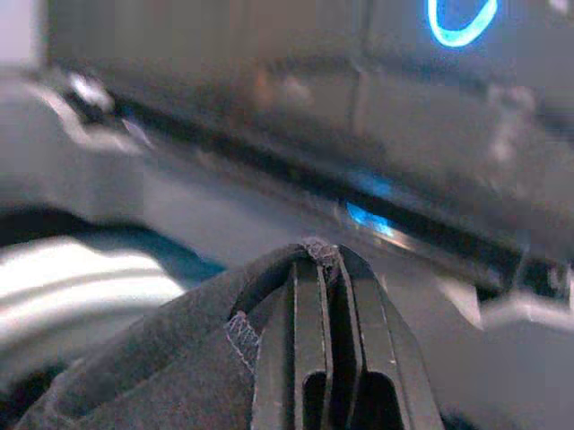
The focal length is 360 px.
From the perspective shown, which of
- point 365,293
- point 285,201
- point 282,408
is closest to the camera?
point 282,408

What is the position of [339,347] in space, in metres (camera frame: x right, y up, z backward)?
(0.011, -0.029, -0.077)

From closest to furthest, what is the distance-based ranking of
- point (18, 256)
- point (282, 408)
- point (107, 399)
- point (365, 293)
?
point (282, 408)
point (365, 293)
point (107, 399)
point (18, 256)

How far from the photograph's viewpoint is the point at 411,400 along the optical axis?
6.2 centimetres

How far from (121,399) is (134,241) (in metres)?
0.223

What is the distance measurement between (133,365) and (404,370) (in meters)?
0.081

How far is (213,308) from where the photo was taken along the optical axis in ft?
0.329

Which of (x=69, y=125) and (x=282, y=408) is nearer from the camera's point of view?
(x=282, y=408)

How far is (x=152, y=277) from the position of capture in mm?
316

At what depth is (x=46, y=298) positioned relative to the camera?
0.293 meters

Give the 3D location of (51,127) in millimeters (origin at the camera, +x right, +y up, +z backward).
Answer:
(-155, 55, -238)

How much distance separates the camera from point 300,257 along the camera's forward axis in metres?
0.101

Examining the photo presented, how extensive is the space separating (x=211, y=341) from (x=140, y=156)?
180 mm

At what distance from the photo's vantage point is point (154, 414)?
3.85 inches

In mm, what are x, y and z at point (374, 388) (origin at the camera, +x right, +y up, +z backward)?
(16, -33, -67)

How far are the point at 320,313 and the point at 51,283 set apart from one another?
295mm

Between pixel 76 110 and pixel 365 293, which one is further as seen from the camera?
pixel 76 110

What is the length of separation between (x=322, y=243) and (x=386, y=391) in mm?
48

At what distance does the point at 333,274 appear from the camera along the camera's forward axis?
9.4 cm

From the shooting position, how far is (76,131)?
0.793 feet

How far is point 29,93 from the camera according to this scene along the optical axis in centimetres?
23.1

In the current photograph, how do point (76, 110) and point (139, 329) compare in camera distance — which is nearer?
point (139, 329)

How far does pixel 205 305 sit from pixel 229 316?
1.1 centimetres
